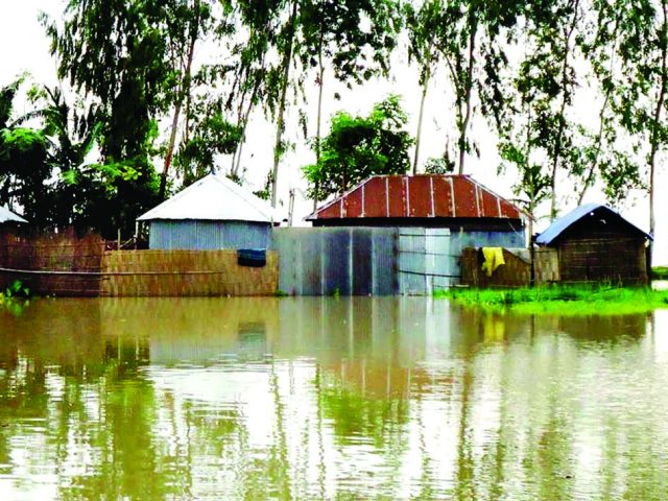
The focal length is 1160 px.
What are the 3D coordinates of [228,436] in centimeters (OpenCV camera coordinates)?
(-68, 120, 743)

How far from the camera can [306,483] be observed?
6.06 m

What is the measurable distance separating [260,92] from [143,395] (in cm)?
3121

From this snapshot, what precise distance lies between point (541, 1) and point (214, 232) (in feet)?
54.1

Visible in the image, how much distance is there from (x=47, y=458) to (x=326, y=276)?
2184 centimetres

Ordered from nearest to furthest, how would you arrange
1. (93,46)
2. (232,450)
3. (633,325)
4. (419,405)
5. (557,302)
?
1. (232,450)
2. (419,405)
3. (633,325)
4. (557,302)
5. (93,46)

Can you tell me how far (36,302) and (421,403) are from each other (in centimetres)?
1772

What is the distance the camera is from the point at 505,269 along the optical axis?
90.6ft

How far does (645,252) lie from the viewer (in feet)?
91.8

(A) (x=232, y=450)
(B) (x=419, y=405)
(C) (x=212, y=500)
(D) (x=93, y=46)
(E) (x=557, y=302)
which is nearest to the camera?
(C) (x=212, y=500)

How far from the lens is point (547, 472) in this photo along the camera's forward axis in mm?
6369

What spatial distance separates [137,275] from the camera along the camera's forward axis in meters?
27.4

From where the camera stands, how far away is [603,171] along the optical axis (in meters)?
43.0

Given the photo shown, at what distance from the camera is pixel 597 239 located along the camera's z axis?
27.5m

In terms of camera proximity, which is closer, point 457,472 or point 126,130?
point 457,472

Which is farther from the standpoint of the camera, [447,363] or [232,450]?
[447,363]

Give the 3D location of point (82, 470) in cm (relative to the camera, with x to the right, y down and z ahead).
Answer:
(-139, 122, 636)

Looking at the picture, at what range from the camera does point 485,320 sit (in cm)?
1788

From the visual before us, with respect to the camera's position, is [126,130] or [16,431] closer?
[16,431]

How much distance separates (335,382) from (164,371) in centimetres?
188

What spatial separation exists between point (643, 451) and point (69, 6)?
3235 cm

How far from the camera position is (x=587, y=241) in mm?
27503

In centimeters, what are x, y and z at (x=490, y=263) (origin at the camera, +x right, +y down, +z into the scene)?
(371, 31, 2765)
